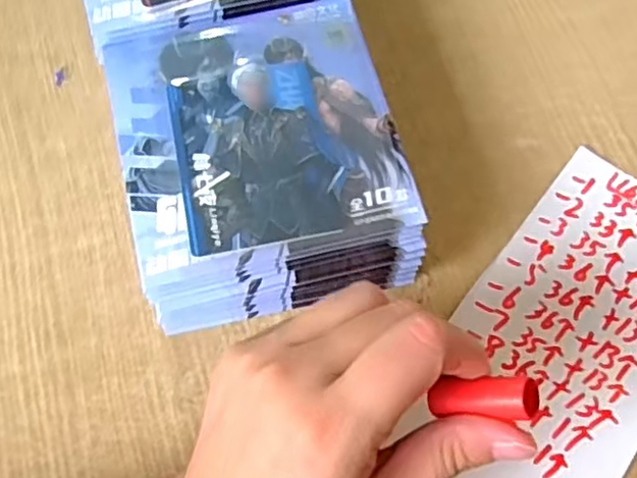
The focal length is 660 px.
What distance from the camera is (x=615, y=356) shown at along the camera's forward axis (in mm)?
322

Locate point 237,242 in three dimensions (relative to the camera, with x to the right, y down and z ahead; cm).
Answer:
(-3.5, 0.2, 29.0)

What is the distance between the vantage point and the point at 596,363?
0.321m

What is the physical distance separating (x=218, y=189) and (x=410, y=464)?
0.146m

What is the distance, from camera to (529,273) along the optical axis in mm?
340

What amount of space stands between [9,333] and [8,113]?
13.0 centimetres

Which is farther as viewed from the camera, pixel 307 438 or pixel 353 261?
pixel 353 261

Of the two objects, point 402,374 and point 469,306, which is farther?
point 469,306

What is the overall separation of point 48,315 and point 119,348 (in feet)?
0.134

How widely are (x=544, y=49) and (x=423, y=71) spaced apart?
0.074m

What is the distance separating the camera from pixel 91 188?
1.185 feet

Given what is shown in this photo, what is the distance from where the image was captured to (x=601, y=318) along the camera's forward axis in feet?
1.084

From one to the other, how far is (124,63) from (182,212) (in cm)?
8.9

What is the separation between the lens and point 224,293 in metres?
0.306

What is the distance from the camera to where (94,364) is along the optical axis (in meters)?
0.320

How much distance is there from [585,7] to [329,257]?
0.238m

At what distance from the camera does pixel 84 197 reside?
1.178 ft

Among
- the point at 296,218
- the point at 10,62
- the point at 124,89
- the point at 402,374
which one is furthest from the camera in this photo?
the point at 10,62

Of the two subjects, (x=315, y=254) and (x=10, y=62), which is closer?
(x=315, y=254)

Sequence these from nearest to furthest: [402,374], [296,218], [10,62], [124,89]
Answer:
[402,374], [296,218], [124,89], [10,62]

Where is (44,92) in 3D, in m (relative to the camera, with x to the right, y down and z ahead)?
(-0.157, -0.084, 0.383)

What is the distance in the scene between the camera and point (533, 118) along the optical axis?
37.8cm

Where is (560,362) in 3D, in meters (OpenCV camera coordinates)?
(0.119, 0.061, 0.322)
